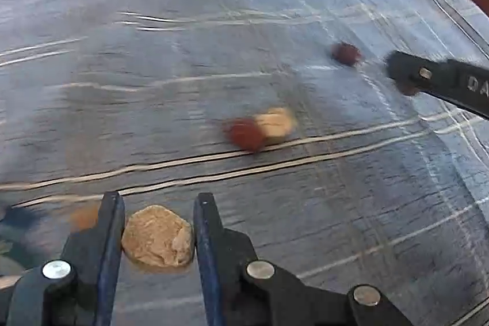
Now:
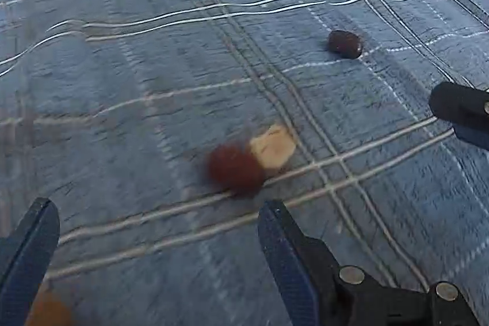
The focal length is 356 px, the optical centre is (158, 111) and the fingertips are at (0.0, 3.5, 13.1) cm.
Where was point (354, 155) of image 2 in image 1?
[337, 138]
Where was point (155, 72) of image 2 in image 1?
[191, 60]
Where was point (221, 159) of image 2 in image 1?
[234, 128]
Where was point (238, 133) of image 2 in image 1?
[251, 111]
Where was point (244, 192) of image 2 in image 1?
[250, 153]
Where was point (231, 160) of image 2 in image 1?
[241, 129]
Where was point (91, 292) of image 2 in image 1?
[131, 209]
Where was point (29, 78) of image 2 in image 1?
[90, 55]
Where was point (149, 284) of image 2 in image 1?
[175, 207]
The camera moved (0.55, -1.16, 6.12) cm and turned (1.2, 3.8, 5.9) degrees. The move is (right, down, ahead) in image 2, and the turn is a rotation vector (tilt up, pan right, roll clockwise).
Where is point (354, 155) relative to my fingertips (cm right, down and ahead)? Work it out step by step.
Match in image 1: (337, 138)
Lens distortion: large, but it mostly cancels out here
Without the rotation = (337, 138) rotated by (-1.2, -3.8, -5.9) degrees = (311, 128)
Parallax in x = 311 - 354 = -43 px
Pixels from centre = 311 - 158 = 153 px
Depth = (focal length · move right - pixels from centre · move ahead) / parallax = (356 · 0.55 - 153 · 6.12) / (-43) = (195.8 - 936.36) / (-43) = -740.56 / (-43) = 17.2 cm
Right of the camera ≈ 10.6 cm
Down from the camera ≈ 2.4 cm
From the fingertips = (right, down, depth) - fingertips = (10.6, 2.4, 17.2) - (0.0, 3.5, 13.1) = (10.6, -1.1, 4.1) cm
If I closed now, would that point be between the fingertips? no
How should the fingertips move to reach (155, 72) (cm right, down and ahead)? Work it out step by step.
Match in image 1: (191, 60)
Lens distortion: small
Without the rotation = (191, 60) rotated by (-1.2, -3.8, -5.9) degrees = (162, 66)
Parallax in x = 162 - 155 = 7 px, too small to triangulate
Depth ≈ 21.4 cm
Right of the camera = (x - centre x) · depth / focal length = (155 - 158) · 21.4 / 356 = -0.2 cm
Down from the camera = (y - centre y) · depth / focal length = (72 - 111) · 21.4 / 356 = -2.3 cm
From the fingertips = (right, down, depth) - fingertips = (-0.2, -2.3, 21.4) - (0.0, 3.5, 13.1) = (-0.2, -5.8, 8.3) cm
If I closed now, would that point be between the fingertips? no
